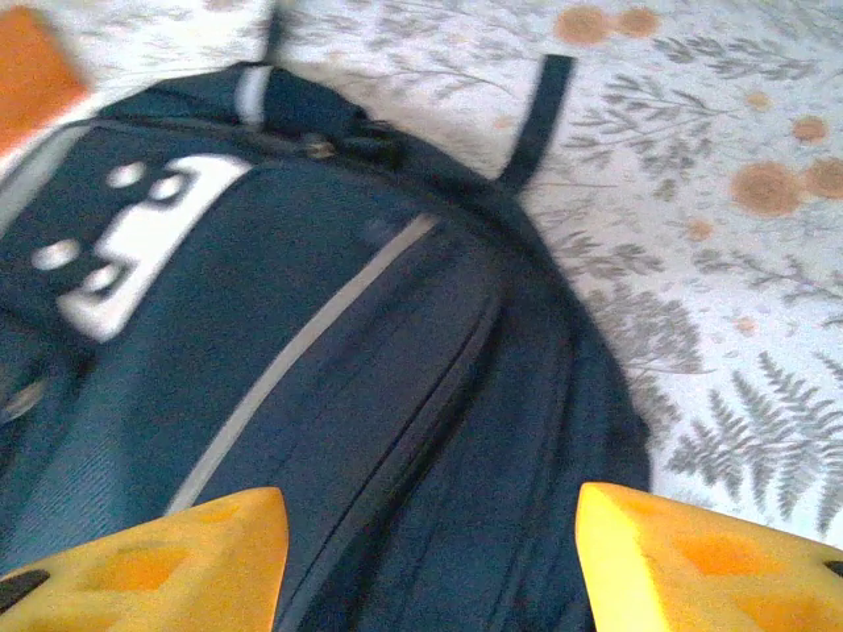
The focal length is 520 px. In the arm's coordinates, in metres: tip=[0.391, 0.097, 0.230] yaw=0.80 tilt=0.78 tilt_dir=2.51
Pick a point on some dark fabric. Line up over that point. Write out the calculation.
Dark fabric: at (395, 356)
Where the gripper would land: (469, 500)
Offset right in the image ≈ -0.023 m
Offset up in the image ≈ 0.053 m
Image right, in the arm's axes = (cos(yaw), sin(yaw)) = (cos(0.80), sin(0.80)) = (0.697, 0.717)
Image up, in the arm's axes = (-sin(yaw), cos(yaw)) = (-0.717, 0.697)
Move = offset right × image right + offset up × image up = -0.023 × (0.697, 0.717) + 0.053 × (-0.717, 0.697) = (-0.054, 0.020) m
Goal = tip + move = (0.391, 0.097) + (-0.054, 0.020) = (0.337, 0.117) m
Length of the move = √((-0.054)² + 0.020²) = 0.058 m
Lined up before moving (within 0.02 m)? 0.058 ≥ 0.02, so no
